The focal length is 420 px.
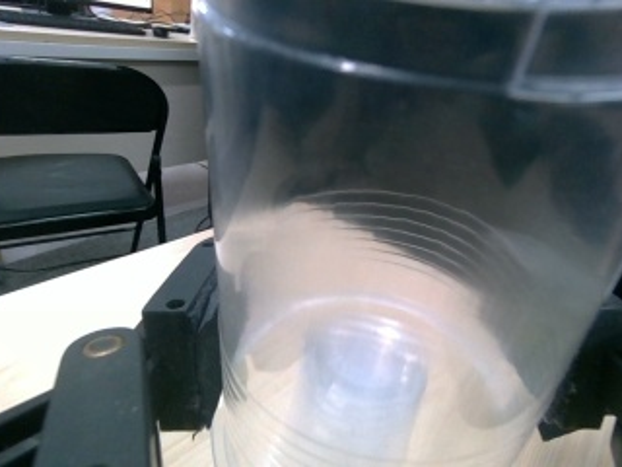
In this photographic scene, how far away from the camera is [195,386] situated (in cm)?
7.4

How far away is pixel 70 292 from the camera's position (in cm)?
43.3

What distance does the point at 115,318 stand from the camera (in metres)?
0.41

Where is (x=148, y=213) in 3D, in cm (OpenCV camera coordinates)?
(-44.0, -5.5, 115.9)

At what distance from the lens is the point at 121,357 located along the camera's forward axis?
0.210 feet

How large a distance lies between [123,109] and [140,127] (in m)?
0.06

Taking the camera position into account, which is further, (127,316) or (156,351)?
(127,316)

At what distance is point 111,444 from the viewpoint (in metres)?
0.05

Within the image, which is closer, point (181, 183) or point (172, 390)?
point (172, 390)

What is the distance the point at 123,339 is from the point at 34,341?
0.38 m

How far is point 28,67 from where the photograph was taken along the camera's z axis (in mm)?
852

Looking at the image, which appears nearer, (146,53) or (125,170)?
(125,170)

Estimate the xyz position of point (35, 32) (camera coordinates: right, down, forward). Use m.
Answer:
(-0.750, -0.549, 1.168)

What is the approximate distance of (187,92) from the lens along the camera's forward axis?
5.716ft

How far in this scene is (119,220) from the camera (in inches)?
44.13

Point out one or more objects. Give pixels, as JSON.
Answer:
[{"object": "cup", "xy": [418, 242]}]

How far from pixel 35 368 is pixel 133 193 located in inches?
34.68

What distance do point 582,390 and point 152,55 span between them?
1.62 meters
